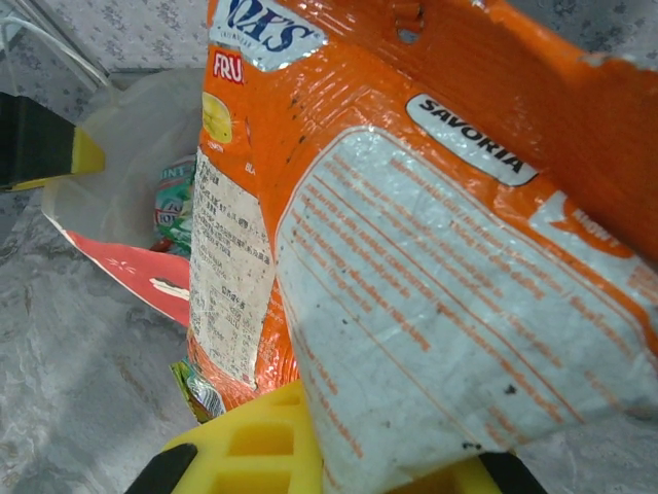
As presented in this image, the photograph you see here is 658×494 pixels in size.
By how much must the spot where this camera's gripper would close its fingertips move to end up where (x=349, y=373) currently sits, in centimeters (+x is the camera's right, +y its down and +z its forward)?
(0.2, -1.8, -3.7)

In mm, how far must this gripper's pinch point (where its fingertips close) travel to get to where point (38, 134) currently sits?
293

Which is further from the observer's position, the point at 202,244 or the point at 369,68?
the point at 202,244

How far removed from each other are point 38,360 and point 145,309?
166 mm

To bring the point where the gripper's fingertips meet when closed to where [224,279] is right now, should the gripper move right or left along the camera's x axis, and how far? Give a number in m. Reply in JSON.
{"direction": "left", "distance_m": 0.030}

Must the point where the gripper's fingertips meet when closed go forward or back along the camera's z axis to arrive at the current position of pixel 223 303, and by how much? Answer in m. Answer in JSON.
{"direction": "forward", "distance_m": 0.019}

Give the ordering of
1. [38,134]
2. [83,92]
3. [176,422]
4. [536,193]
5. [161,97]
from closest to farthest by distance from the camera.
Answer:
[536,193] < [38,134] < [161,97] < [176,422] < [83,92]

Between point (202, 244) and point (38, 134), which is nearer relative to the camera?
point (202, 244)

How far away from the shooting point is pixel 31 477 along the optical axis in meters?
0.477

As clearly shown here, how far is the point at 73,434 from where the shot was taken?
488 mm

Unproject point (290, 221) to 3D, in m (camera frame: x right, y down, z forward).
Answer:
(-0.007, -0.004, 0.068)

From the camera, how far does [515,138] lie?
0.202 ft

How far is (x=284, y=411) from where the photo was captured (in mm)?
75

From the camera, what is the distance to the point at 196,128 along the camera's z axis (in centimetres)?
36.3

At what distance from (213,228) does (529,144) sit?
0.257 ft

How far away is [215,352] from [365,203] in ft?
0.266

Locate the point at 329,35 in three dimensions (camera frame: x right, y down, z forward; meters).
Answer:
(0.000, -0.040, 0.076)

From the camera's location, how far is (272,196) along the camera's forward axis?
0.073 m

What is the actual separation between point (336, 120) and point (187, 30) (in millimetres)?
731

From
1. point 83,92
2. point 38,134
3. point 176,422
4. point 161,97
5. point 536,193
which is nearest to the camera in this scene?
point 536,193

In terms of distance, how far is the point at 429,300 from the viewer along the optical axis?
0.179 ft

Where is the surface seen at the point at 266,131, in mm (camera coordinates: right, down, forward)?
(-12, -22, 76)

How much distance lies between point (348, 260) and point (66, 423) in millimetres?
589

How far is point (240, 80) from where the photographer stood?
8.8 centimetres

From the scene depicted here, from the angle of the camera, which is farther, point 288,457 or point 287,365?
point 287,365

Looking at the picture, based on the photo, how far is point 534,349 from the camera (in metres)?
0.048

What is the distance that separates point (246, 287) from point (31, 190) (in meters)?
0.842
